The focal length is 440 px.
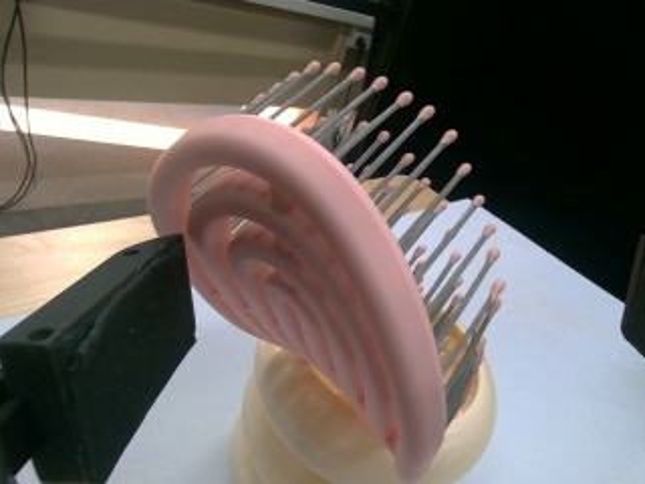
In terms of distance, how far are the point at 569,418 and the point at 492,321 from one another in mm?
96

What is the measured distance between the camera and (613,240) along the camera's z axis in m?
0.936

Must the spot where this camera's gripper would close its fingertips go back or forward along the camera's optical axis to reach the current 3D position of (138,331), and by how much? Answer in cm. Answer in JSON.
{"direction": "back", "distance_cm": 3.6}

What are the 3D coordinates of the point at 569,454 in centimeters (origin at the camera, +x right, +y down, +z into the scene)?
(16.4, 14.2, 27.6)

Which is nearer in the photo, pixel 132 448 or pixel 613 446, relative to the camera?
pixel 132 448

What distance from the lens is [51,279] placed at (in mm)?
318

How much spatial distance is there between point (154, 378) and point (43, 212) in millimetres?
1524

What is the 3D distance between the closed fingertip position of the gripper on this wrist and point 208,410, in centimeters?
17.6

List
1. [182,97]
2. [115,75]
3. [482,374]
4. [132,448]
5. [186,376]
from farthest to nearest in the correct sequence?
[182,97], [115,75], [186,376], [132,448], [482,374]

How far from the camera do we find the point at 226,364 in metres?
0.271

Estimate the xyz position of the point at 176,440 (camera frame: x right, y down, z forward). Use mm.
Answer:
(-73, 100, 227)

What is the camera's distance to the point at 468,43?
1.102m

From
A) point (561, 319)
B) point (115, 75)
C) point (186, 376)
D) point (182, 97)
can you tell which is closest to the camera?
point (186, 376)

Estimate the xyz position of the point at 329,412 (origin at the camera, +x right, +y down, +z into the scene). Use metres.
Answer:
(0.003, 0.058, 0.148)

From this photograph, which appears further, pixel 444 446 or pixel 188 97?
pixel 188 97

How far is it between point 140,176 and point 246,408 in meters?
1.622

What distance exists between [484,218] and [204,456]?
0.427m

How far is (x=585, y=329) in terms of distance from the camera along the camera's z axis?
0.391 metres

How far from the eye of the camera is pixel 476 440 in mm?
159

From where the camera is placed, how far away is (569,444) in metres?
0.282

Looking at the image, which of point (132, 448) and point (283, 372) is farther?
point (132, 448)

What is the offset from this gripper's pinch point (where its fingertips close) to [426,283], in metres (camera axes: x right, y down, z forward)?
(0.076, 0.031, 0.284)

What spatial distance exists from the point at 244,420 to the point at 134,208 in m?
1.435

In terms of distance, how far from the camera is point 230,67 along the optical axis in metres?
1.494

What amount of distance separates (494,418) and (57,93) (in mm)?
1442

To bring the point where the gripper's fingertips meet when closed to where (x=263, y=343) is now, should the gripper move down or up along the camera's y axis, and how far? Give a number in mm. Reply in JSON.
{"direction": "down", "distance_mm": 32}

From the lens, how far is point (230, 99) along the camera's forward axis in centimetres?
156.8
